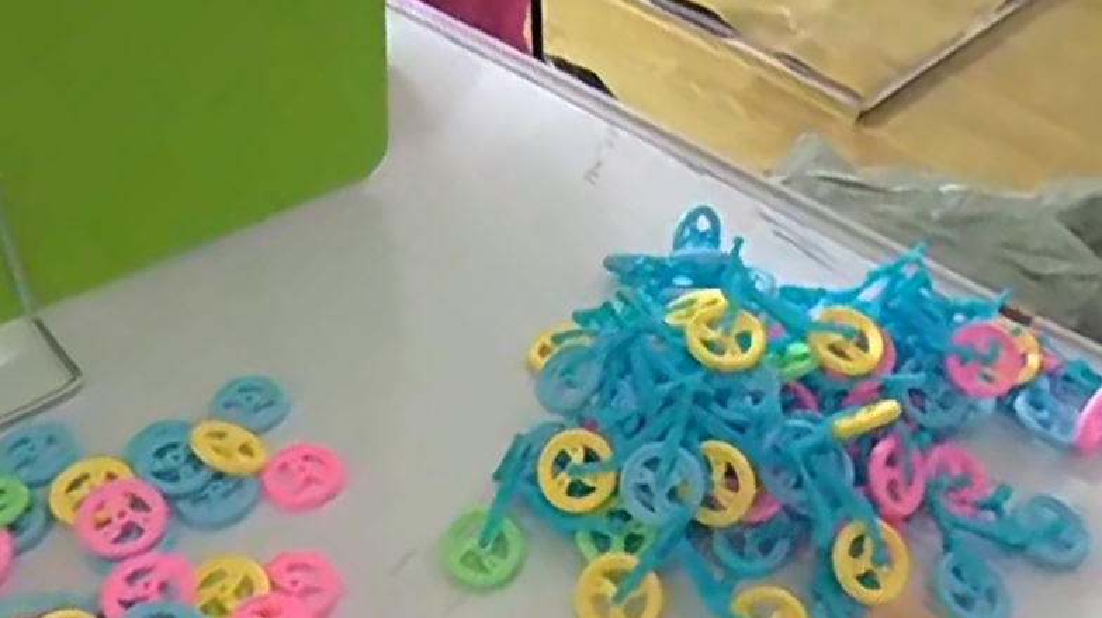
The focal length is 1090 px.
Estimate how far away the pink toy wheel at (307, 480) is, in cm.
42.3
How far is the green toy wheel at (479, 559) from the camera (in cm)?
39.9
